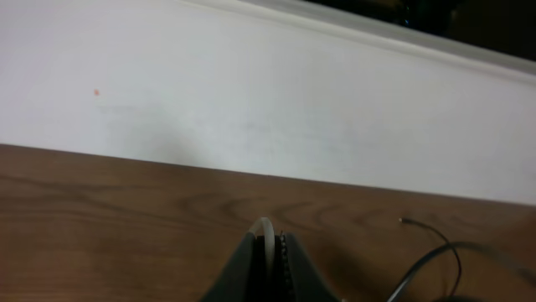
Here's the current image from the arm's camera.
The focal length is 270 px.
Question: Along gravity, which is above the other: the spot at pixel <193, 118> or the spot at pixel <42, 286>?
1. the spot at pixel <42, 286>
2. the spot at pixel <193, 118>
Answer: 2

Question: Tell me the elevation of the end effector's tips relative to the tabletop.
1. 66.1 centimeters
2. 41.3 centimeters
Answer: 2

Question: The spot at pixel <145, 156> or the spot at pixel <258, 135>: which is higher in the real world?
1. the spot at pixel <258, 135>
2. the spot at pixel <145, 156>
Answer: 1

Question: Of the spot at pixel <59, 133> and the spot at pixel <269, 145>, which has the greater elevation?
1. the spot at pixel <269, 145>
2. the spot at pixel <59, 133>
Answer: 1

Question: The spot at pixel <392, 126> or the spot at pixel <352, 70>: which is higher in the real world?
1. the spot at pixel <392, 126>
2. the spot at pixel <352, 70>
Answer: 2

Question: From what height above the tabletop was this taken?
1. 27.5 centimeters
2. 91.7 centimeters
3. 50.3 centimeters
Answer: 3

